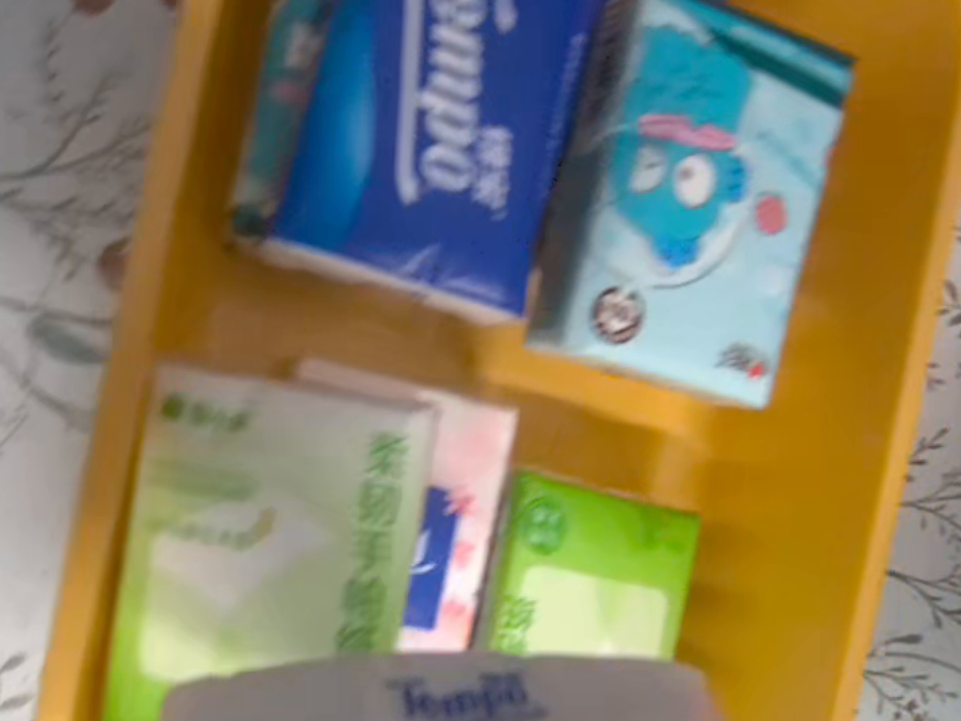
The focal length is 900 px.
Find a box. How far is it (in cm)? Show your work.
Location: (465, 6)
Endpoints: (325, 41), (573, 102)
Span in the image = √((573 - 325)² + (102 - 41)²) = 255 px
True span ≈ 4.7 cm
Distance = focal length × true span / span in the image = 900 × 4.7 / 255 = 16.6 cm
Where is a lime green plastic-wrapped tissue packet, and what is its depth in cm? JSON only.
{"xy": [589, 583], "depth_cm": 20.8}
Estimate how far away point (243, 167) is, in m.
0.18
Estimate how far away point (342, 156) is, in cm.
15.8
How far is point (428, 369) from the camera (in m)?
0.22
